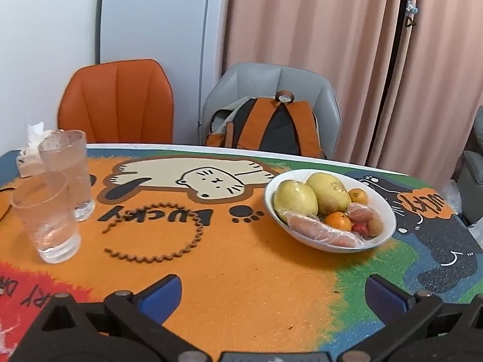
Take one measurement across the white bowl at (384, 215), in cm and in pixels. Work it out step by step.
Real size ≈ 20.2 cm
Edge pixels: (264, 195), (395, 228)
Size in the image = √((395 - 264)² + (228 - 195)²) = 135 px
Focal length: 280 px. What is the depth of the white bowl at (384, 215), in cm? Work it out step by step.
Depth = focal length × real size / size in the image = 280 × 20.2 / 135 = 41.9 cm
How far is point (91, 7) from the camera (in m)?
0.743
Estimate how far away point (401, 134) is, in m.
1.678
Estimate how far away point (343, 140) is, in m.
1.730
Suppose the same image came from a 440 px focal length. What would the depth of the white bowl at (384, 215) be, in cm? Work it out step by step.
Depth = focal length × real size / size in the image = 440 × 20.2 / 135 = 65.8 cm
